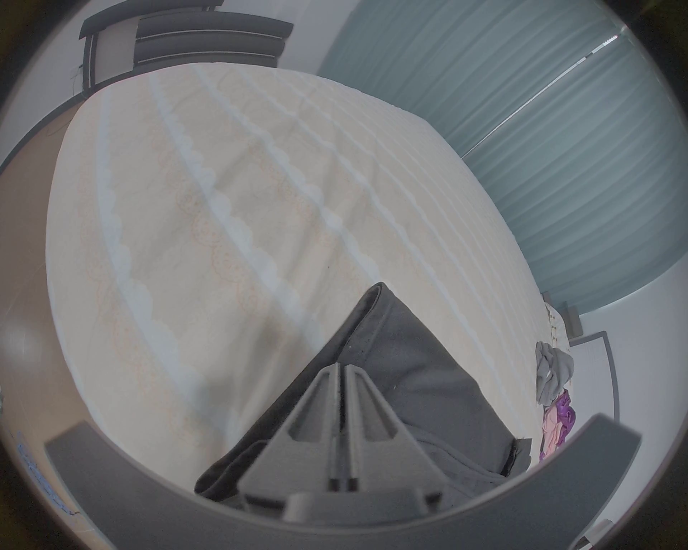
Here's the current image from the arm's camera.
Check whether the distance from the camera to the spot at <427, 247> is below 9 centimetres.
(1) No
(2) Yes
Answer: (1) No
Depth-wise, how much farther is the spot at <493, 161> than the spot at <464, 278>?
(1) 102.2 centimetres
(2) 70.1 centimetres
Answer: (2) 70.1 centimetres
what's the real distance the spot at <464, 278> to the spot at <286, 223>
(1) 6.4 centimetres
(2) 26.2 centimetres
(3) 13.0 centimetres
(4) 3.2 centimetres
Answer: (2) 26.2 centimetres
